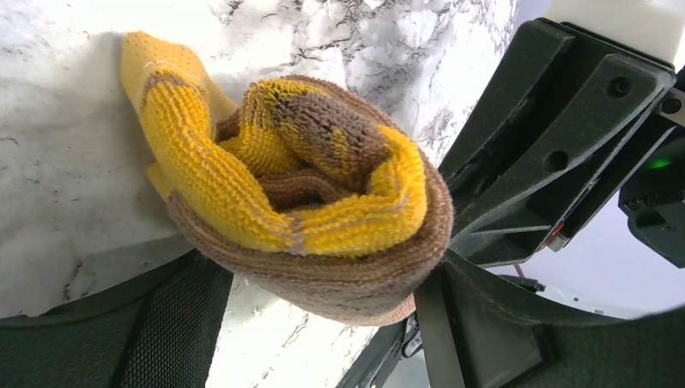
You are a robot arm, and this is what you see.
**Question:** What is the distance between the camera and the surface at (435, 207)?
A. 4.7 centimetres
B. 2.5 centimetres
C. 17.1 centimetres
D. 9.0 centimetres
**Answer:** D. 9.0 centimetres

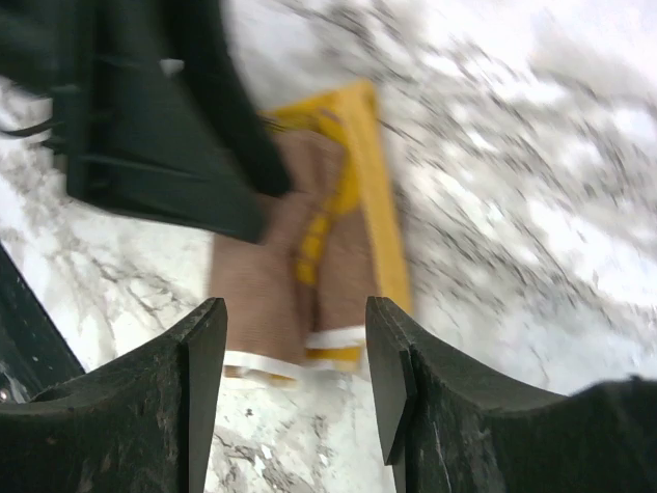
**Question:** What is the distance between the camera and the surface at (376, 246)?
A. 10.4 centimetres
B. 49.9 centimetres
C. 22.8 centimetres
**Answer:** C. 22.8 centimetres

